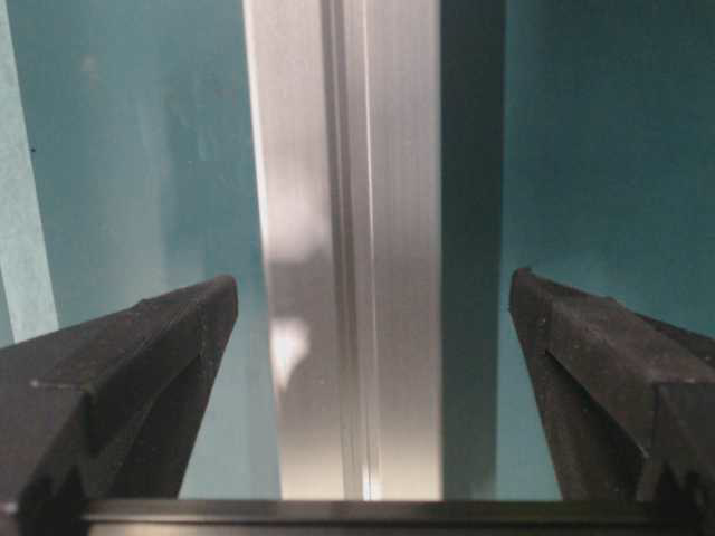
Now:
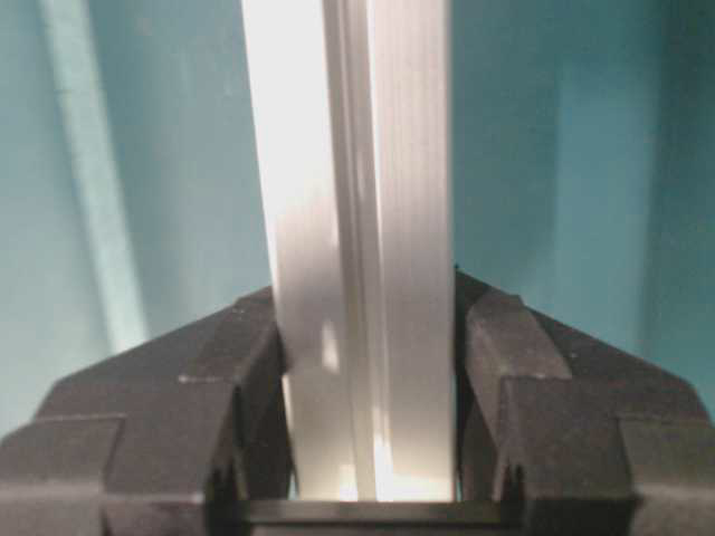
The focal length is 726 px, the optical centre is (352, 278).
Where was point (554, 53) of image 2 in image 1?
[651, 102]
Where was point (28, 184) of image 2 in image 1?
out of view
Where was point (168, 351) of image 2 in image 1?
on the gripper
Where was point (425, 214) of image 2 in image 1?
moved
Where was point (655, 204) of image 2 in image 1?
out of view
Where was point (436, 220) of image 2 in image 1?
moved
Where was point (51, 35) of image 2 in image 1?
out of view
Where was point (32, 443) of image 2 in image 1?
out of view
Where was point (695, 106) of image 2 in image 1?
out of view
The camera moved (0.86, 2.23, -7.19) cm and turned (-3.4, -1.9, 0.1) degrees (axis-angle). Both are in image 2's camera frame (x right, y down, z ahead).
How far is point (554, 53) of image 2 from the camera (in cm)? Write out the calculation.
Match in image 1: (651, 102)
Lens distortion: small
With the camera's turn undone = (651, 102) rotated by (3.4, 1.9, -0.1) degrees = (684, 52)
Disparity in x = 684 − 554 = 130 px
Pixels from centre = 684 − 352 = 332 px
Depth = (focal length × move right − pixels from centre × move ahead) ÷ disparity = (726 × 0.86 − 332 × (-7.19)) ÷ 130 = (624.36 − (-2387.08)) ÷ 130 = 3011.44 ÷ 130 = 23.2 cm
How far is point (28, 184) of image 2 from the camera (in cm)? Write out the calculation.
Match in image 1: out of view, so can't triangulate
Estimated depth ≈ 25.1 cm
